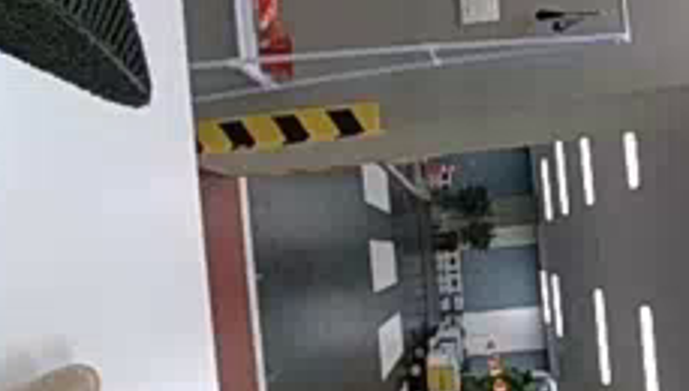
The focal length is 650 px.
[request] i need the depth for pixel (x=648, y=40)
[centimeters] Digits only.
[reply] 205.1
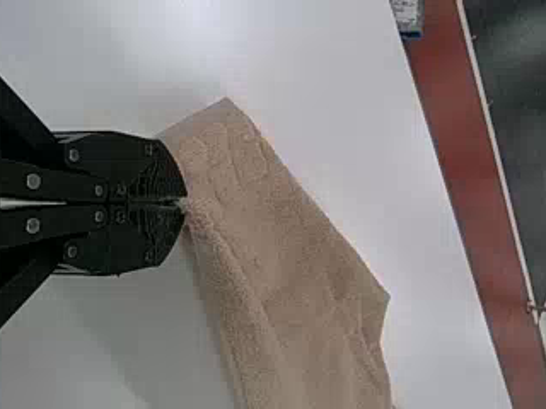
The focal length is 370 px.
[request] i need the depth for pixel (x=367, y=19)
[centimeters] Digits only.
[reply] 45.5
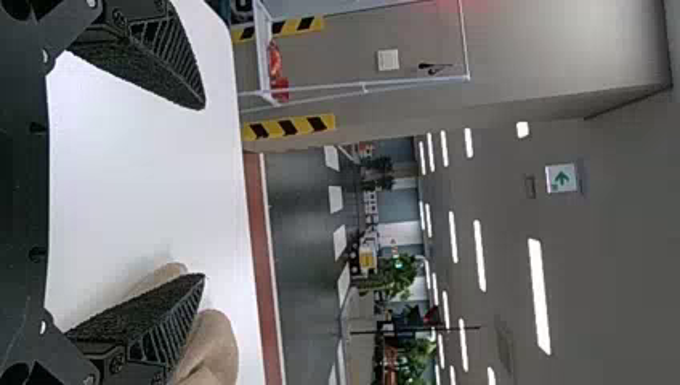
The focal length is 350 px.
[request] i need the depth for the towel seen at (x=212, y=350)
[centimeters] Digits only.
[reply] 41.6
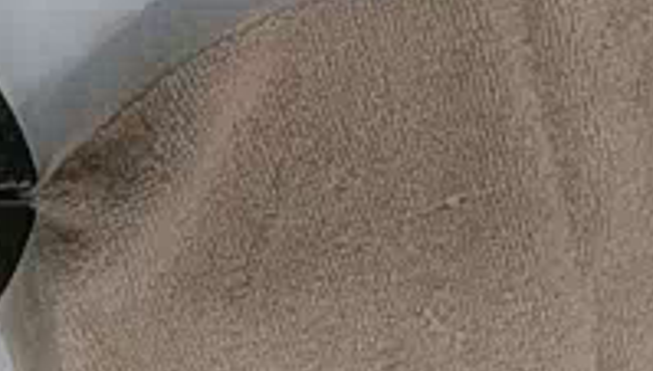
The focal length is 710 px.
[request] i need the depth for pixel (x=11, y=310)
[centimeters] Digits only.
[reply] 21.8
